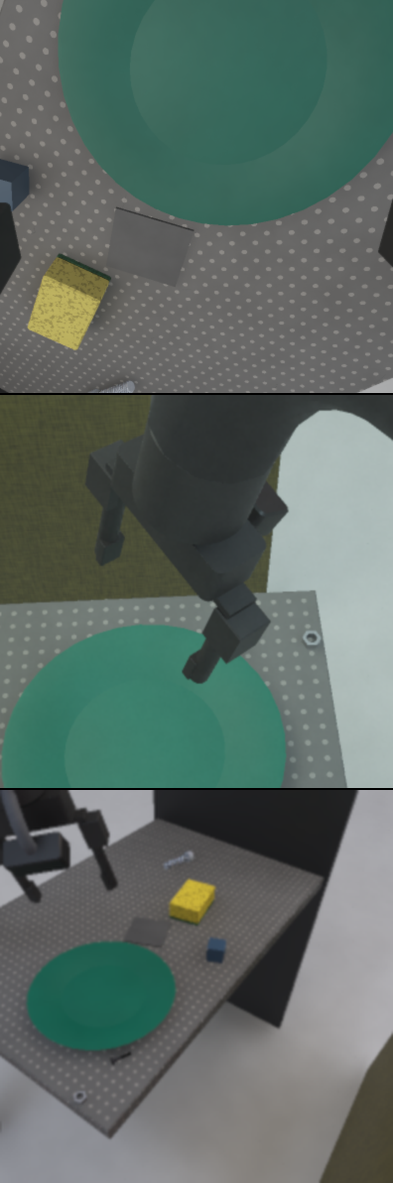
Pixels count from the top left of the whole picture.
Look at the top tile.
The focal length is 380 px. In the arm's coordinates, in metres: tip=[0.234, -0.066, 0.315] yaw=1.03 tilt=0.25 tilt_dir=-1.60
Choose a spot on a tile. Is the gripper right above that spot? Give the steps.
Tile: pixel (148, 246)
Spot straight below the gripper: (235, 54)
Offset right in the image ≈ -0.073 m
Offset up in the image ≈ -0.191 m
Image right, in the arm's axes = (cos(yaw), sin(yaw)) = (cos(1.03), sin(1.03)) = (0.515, 0.857)
Image up, in the arm's axes = (-sin(yaw), cos(yaw)) = (-0.857, 0.515)
Move = offset right · image right + offset up · image up = -0.073 · (0.515, 0.857) + (-0.191) · (-0.857, 0.515) = (0.126, -0.161) m
Goal = tip + move = (0.234, -0.066) + (0.126, -0.161) = (0.360, -0.227) m
Distance to move = √(0.126² + (-0.161)²) = 0.204 m
Lined up (within 0.02 m)? 0.204 ≥ 0.02, so no
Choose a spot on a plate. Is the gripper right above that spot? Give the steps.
Plate: pixel (239, 68)
Spot straight below the gripper: (235, 54)
Offset right in the image ≈ 0.004 m
Offset up in the image ≈ -0.010 m
Image right, in the arm's axes = (cos(yaw), sin(yaw)) = (cos(1.03), sin(1.03)) = (0.515, 0.857)
Image up, in the arm's axes = (-sin(yaw), cos(yaw)) = (-0.857, 0.515)
Move = offset right · image right + offset up · image up = 0.004 · (0.515, 0.857) + (-0.010) · (-0.857, 0.515) = (0.011, -0.002) m
Goal = tip + move = (0.234, -0.066) + (0.011, -0.002) = (0.245, -0.068) m
Distance to move = √(0.011² + (-0.002)²) = 0.011 m
Lined up (within 0.02 m)? 0.011 < 0.02, so yes
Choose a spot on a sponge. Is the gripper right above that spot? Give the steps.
Sponge: pixel (68, 301)
Spot straight below the gripper: (235, 54)
Offset right in the image ≈ -0.157 m
Offset up in the image ≈ -0.249 m
Image right, in the arm's axes = (cos(yaw), sin(yaw)) = (cos(1.03), sin(1.03)) = (0.515, 0.857)
Image up, in the arm's axes = (-sin(yaw), cos(yaw)) = (-0.857, 0.515)
Move = offset right · image right + offset up · image up = -0.157 · (0.515, 0.857) + (-0.249) · (-0.857, 0.515) = (0.133, -0.263) m
Goal = tip + move = (0.234, -0.066) + (0.133, -0.263) = (0.367, -0.329) m
Distance to move = √(0.133² + (-0.263)²) = 0.295 m
Lined up (within 0.02 m)? 0.295 ≥ 0.02, so no
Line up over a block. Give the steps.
Block: pixel (4, 182)
Spot straight below the gripper: (235, 54)
Offset right in the image ≈ -0.201 m
Offset up in the image ≈ -0.110 m
Image right, in the arm's axes = (cos(yaw), sin(yaw)) = (cos(1.03), sin(1.03)) = (0.515, 0.857)
Image up, in the arm's axes = (-sin(yaw), cos(yaw)) = (-0.857, 0.515)
Move = offset right · image right + offset up · image up = -0.201 · (0.515, 0.857) + (-0.110) · (-0.857, 0.515) = (-0.009, -0.229) m
Goal = tip + move = (0.234, -0.066) + (-0.009, -0.229) = (0.225, -0.295) m
Distance to move = √((-0.009)² + (-0.229)²) = 0.229 m
Already lined up (within 0.02 m)? 0.229 ≥ 0.02, so no
